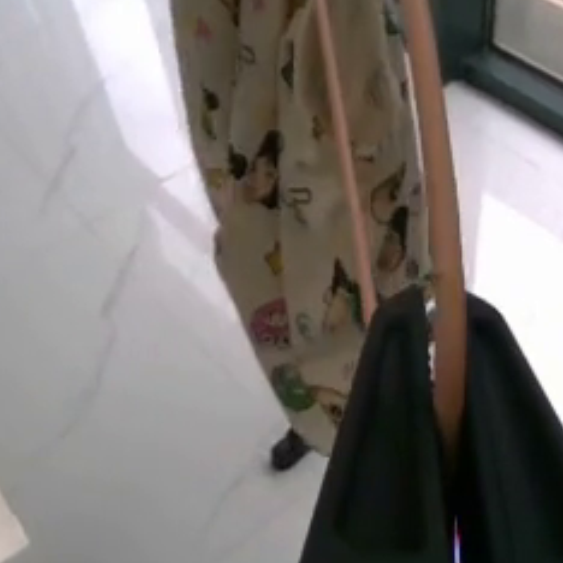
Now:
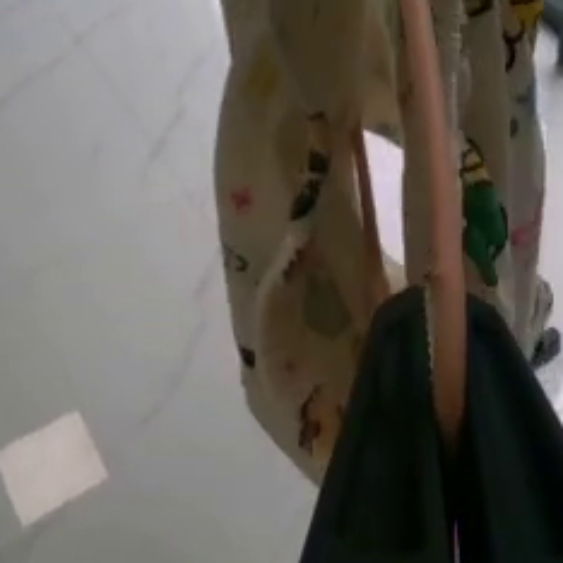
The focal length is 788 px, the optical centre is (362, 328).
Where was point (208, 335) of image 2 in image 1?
[121, 349]
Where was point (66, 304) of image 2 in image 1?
out of view
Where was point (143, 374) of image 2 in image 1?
[60, 391]
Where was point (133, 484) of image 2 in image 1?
[58, 493]
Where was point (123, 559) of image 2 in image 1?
[54, 562]
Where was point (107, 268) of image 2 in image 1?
[16, 297]
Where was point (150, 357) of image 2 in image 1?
[66, 374]
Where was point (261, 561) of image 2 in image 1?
[189, 547]
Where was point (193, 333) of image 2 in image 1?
[107, 349]
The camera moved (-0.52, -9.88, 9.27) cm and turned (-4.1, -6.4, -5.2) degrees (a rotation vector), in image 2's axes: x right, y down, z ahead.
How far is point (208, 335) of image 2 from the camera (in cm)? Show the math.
Same point in image 1: (121, 349)
Lens distortion: small
Corrected for the turn = (121, 349) rotated by (4.1, 6.4, 5.2) degrees = (216, 275)
Parallax in y = 275 - 335 = -60 px
Pixels from centre = 275 - 328 = -53 px
Depth = (focal length * move down - pixels from centre * move ahead) / parallax = (788 * (-9.88) - (-53) * 9.27) / (-60) = (-7785.44 - (-491.31)) / (-60) = -7294.13 / (-60) = 121.6 cm
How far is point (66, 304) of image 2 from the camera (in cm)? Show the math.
Same point in image 1: out of view, so can't triangulate
Estimated depth ~ 128.6 cm
